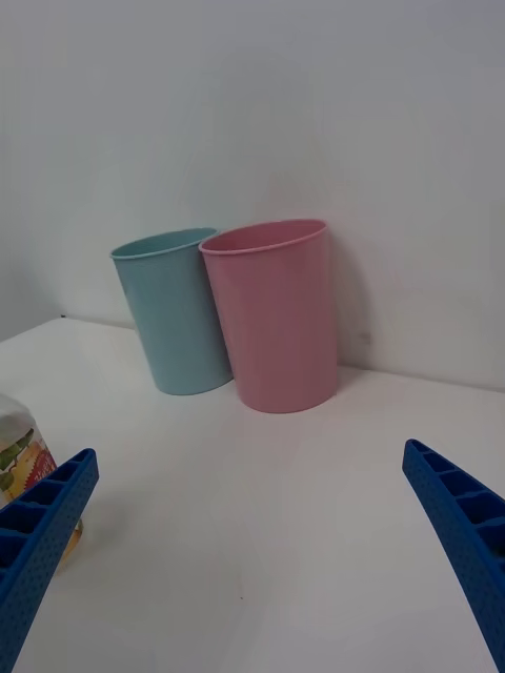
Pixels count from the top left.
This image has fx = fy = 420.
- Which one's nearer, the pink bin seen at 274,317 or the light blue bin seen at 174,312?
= pink bin
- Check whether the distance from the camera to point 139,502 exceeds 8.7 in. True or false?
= True
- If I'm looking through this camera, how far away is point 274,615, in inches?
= 12.2
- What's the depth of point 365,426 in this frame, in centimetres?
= 49.4
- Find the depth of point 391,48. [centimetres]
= 42.7
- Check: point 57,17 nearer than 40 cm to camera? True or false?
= False
